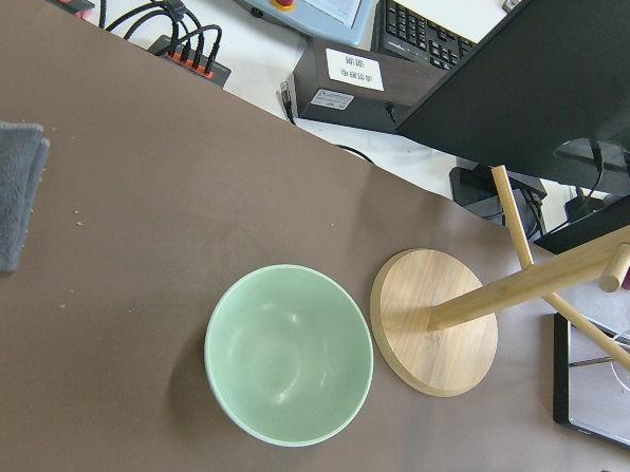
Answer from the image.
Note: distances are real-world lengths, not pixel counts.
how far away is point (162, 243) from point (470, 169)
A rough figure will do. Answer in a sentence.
Point (162, 243) lies at a distance from point (470, 169) of about 49 cm.
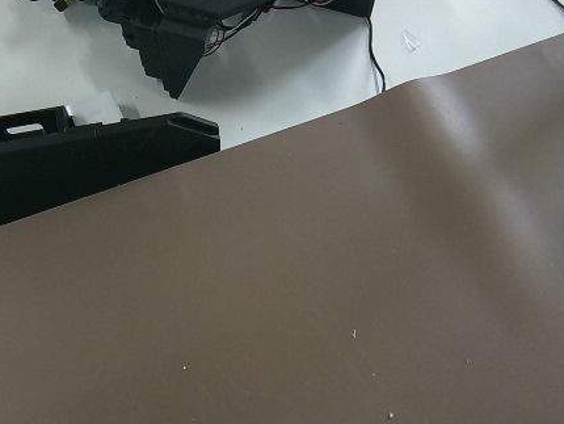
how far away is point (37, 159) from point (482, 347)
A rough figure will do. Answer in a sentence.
Point (37, 159) lies at a distance from point (482, 347) of about 42 cm.
